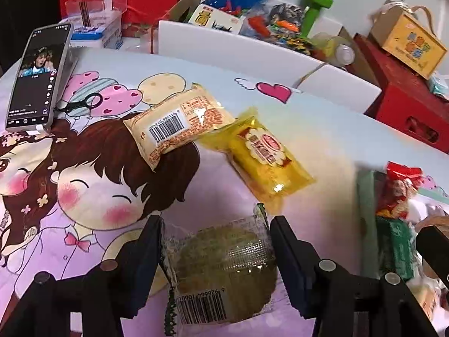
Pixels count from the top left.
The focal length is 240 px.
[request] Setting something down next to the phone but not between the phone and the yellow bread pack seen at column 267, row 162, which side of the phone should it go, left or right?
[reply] left
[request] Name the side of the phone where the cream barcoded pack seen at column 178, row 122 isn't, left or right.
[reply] left
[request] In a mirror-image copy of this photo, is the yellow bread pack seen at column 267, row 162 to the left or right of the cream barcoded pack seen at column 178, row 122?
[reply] left
